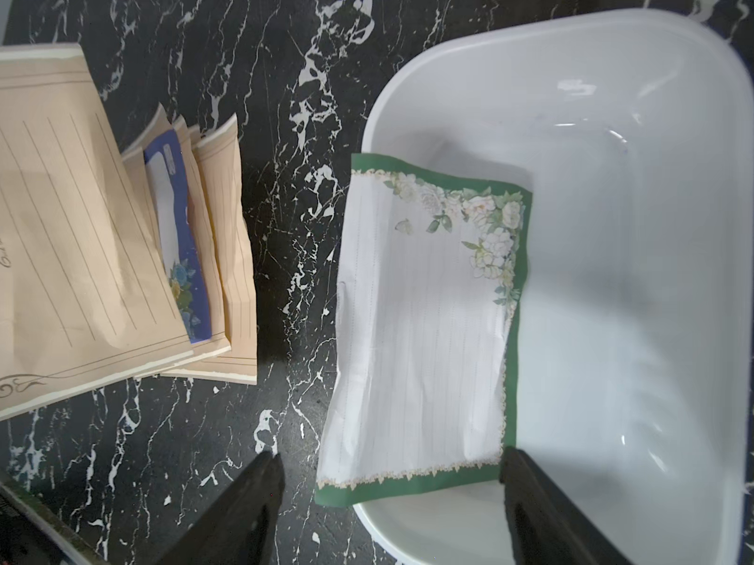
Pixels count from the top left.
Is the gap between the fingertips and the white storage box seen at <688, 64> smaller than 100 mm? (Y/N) N
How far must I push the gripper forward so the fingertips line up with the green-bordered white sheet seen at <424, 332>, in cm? Roughly 9.0 cm
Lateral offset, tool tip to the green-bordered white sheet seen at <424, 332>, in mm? Right 17 mm
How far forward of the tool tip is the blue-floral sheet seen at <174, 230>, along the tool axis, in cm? Roughly 19.5 cm
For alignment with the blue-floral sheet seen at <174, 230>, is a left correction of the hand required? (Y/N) Y
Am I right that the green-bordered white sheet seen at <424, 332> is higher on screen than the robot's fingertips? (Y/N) Y
